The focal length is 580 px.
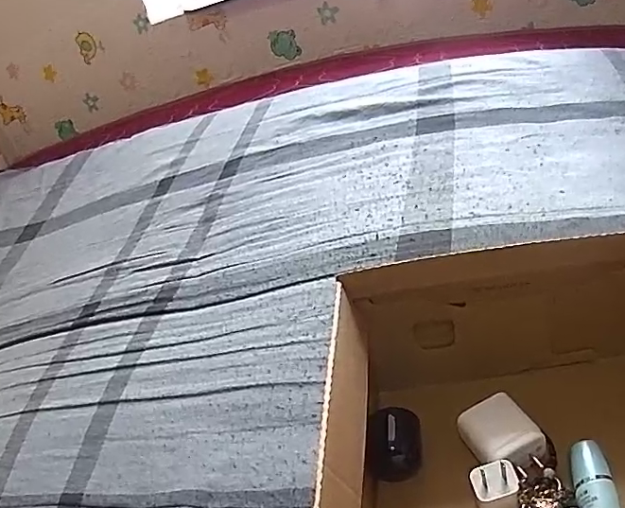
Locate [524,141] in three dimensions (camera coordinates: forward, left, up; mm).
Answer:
(721, -265, 157)

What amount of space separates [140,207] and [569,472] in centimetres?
74.1

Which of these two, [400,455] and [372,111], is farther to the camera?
[372,111]

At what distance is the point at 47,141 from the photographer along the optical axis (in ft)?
5.39

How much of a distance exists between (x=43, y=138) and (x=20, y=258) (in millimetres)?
860

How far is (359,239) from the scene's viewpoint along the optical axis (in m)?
0.63

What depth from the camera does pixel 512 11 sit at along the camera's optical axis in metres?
1.24

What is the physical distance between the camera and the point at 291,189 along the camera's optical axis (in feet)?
2.55

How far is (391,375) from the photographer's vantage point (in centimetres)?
43.8

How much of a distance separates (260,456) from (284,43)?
1174mm

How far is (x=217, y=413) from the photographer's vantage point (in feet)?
1.60

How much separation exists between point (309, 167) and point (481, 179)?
0.25m

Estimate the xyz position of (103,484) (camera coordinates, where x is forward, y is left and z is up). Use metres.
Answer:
(0.461, 0.191, -0.186)

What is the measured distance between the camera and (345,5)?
1.31m

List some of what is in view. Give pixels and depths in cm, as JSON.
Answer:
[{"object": "bed", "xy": [166, 289], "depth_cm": 68.6}]

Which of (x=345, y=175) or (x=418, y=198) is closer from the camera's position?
(x=418, y=198)

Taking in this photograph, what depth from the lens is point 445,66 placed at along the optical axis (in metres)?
0.96

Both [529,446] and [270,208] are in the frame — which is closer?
[529,446]
